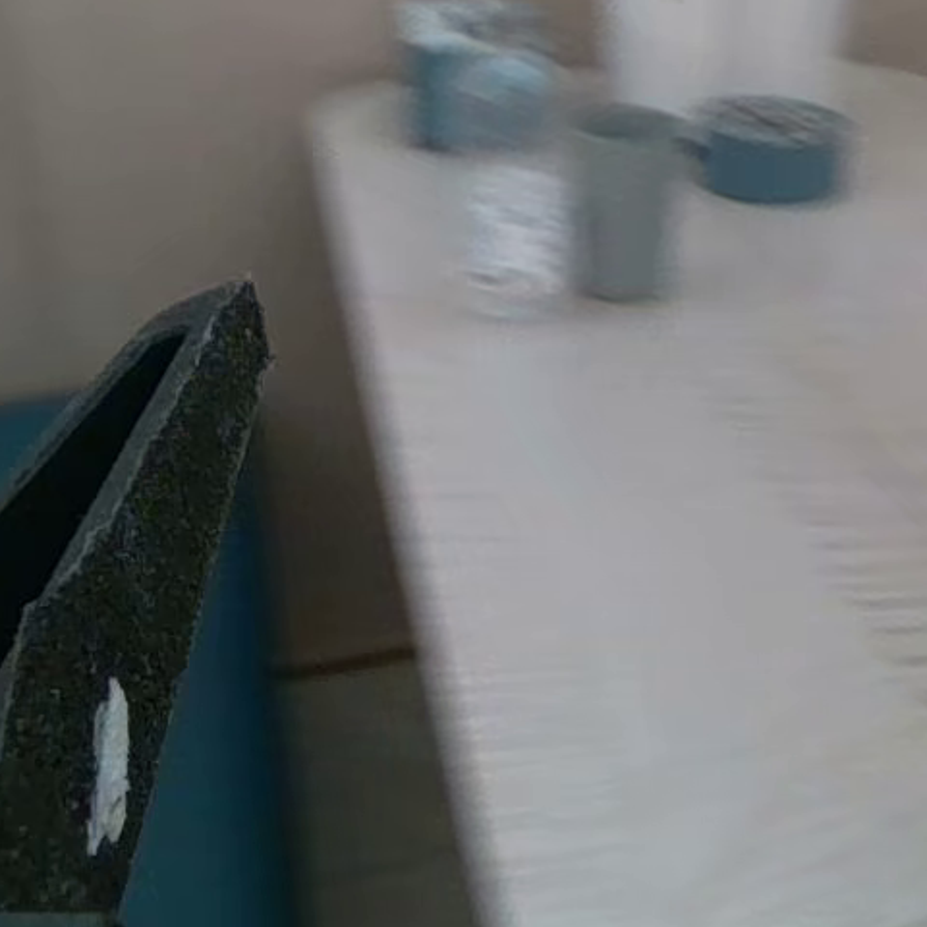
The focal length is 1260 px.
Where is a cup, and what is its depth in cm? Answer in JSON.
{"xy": [626, 159], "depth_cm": 78.0}
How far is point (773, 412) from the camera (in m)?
0.711
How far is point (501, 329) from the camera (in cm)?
78.7
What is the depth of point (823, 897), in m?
0.429
